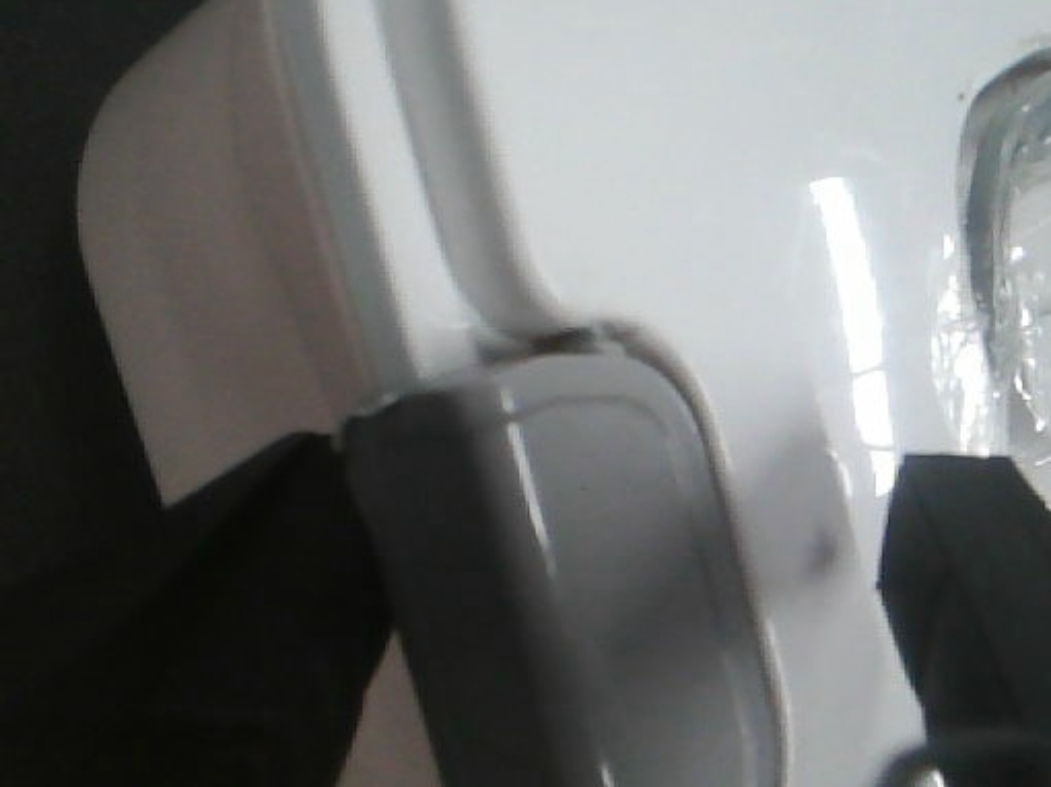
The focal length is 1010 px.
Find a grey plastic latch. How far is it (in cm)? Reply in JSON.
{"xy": [543, 505], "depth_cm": 9.2}
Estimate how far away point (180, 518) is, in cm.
8.8
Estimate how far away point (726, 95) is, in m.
0.124
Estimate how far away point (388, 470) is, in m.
0.095
